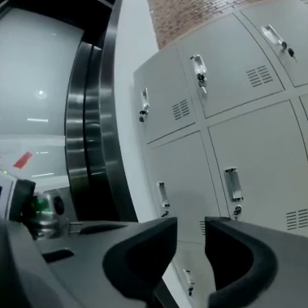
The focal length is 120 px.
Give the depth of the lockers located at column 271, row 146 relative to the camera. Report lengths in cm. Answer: approx. 23.2cm
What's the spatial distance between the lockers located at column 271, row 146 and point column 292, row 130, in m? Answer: approx. 0.077m
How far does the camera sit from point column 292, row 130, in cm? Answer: approx. 18.8cm
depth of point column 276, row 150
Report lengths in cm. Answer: approx. 22.2cm
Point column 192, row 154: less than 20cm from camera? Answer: no
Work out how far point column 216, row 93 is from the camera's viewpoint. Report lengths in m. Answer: approx. 0.325m
